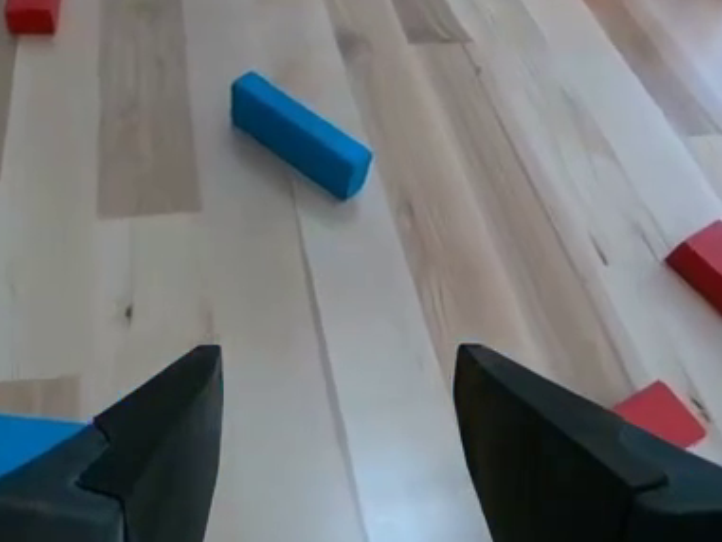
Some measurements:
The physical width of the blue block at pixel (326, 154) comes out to 1.0 inches.
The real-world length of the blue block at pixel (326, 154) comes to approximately 3.0 inches.
